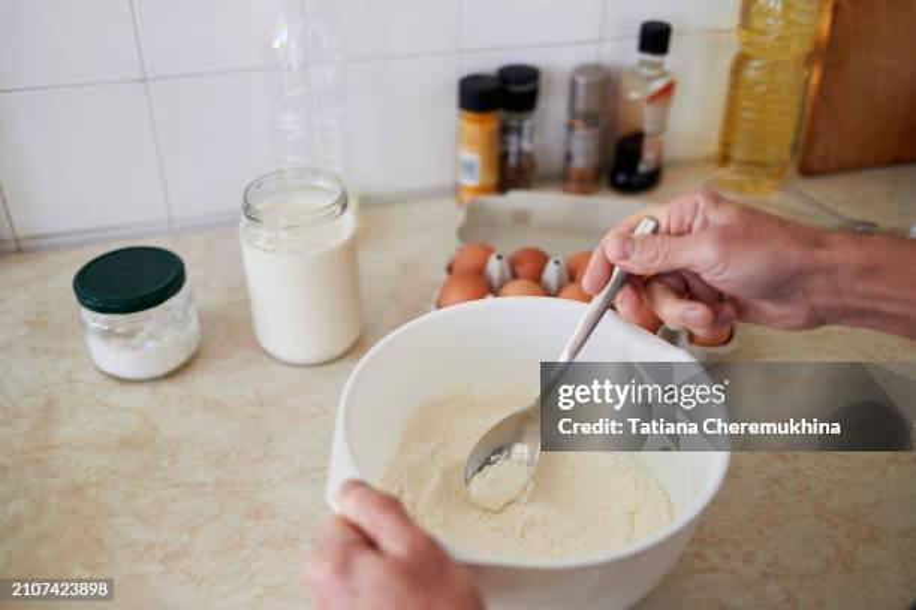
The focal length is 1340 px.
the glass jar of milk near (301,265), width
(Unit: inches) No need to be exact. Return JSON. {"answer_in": 3}
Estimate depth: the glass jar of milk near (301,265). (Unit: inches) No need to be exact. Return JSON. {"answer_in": 38}
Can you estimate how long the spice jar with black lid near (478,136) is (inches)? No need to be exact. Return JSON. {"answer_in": 4}
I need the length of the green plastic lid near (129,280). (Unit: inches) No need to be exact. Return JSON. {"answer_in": 3}
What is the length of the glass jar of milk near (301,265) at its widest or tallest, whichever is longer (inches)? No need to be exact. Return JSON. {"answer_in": 6}
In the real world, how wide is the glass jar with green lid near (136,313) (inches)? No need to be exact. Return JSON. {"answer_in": 3}
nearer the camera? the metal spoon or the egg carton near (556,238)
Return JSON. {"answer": "metal spoon"}
